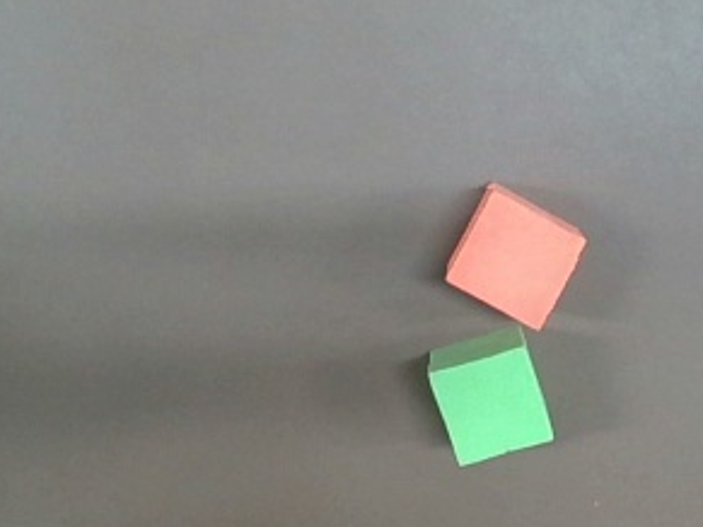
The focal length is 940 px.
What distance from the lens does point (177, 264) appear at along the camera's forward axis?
0.612 m

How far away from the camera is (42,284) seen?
0.627 m

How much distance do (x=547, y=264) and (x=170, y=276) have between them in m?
0.243

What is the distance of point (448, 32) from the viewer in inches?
22.14

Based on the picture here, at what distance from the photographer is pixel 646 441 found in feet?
1.919

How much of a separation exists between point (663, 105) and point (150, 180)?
0.320m

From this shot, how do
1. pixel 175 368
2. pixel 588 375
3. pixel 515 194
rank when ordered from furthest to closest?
1. pixel 175 368
2. pixel 588 375
3. pixel 515 194

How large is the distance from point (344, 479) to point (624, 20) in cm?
34.1

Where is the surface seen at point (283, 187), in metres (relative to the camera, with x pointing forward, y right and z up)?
(0.593, -0.041, 0.047)

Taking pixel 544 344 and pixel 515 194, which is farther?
pixel 544 344

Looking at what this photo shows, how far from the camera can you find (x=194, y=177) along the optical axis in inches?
23.65

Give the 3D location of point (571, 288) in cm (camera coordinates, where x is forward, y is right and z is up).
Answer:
(57.6, 13.8, -1.6)

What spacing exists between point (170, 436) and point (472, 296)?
21.9cm

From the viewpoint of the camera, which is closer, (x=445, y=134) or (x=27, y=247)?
(x=445, y=134)

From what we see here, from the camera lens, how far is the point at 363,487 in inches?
24.35

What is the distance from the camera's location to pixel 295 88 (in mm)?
582

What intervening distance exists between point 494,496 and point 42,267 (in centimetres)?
32.6

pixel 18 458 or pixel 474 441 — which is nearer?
pixel 474 441

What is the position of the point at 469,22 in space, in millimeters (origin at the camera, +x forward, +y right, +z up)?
(559, 72, 145)

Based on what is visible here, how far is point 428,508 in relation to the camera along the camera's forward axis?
2.016ft

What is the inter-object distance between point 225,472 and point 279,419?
0.171 ft

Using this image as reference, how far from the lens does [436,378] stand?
540 mm

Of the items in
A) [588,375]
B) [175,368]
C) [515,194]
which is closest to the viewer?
[515,194]
